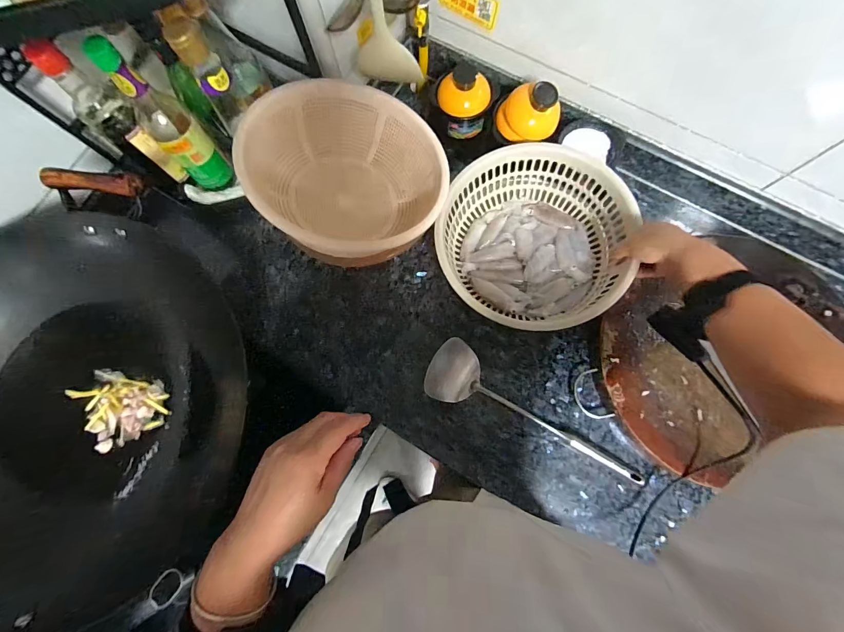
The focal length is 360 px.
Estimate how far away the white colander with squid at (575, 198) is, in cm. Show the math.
Edge pixels: (434, 222), (641, 221)
Physical span ≈ 31.8 cm
Span in pixels = √((641 - 434)² + (222 - 221)²) = 207 px
Distance = focal length × physical span / span in pixels = 360 × 31.8 / 207 = 55.3 cm
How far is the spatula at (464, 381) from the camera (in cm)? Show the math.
Edge pixels: (449, 338), (643, 485)
Physical span ≈ 36.5 cm
Span in pixels = √((643 - 449)² + (485 - 338)²) = 243 px
Distance = focal length × physical span / span in pixels = 360 × 36.5 / 243 = 54.1 cm
